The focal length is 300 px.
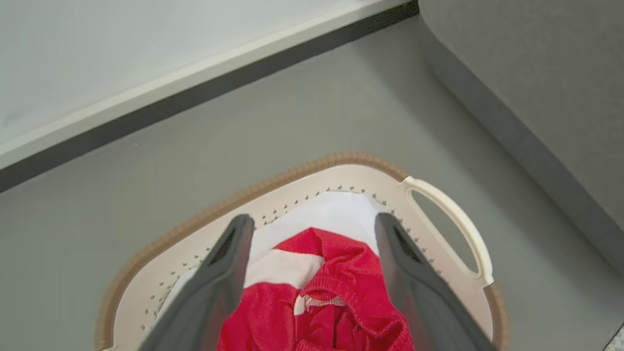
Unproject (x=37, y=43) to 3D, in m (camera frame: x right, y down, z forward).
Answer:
(-0.287, -0.139, 0.310)

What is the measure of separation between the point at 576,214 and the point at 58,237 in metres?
0.693

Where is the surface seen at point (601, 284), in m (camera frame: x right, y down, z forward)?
(0.415, 0.156, 0.412)

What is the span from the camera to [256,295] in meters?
0.282

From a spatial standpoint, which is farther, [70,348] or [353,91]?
[353,91]

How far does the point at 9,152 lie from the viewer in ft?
1.198

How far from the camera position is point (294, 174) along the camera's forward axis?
285 millimetres

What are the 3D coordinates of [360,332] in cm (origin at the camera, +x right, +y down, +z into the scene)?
(4.7, 15.1, 28.1)

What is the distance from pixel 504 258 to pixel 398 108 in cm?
28.5

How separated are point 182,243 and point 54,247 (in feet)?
0.852

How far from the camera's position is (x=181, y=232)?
252 millimetres

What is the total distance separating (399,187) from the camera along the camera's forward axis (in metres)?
0.300

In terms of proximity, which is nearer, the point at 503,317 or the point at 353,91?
the point at 503,317

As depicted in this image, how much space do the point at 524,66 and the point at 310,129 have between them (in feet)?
0.954

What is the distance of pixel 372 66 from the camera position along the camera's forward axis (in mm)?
570

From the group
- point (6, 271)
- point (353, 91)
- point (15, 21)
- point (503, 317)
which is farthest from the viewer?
point (353, 91)

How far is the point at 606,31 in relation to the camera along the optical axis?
0.921ft

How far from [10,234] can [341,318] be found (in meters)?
0.450

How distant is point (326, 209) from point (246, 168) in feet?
0.557

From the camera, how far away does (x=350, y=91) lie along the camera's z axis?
0.539 metres

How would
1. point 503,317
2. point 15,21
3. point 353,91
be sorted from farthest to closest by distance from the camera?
1. point 353,91
2. point 15,21
3. point 503,317

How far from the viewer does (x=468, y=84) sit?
0.446 m
